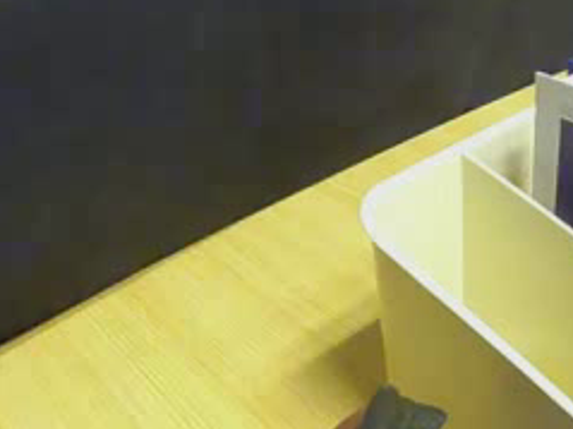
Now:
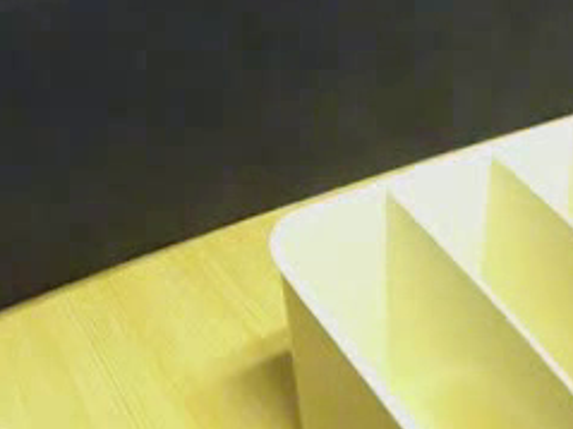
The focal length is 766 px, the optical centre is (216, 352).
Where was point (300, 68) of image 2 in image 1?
[314, 44]
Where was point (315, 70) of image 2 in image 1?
[328, 45]
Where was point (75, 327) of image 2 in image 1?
[108, 342]
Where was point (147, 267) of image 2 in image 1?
[169, 270]
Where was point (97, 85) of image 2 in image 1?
[112, 76]
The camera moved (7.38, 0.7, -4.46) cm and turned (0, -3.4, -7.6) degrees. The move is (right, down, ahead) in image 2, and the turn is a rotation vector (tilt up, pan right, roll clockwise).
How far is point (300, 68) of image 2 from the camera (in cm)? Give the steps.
Same point in image 1: (314, 44)
Lens distortion: too large to triangulate
Depth ≈ 58.5 cm
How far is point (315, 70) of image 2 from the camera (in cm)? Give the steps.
Same point in image 1: (328, 45)
Lens distortion: too large to triangulate
Depth ≈ 59.4 cm
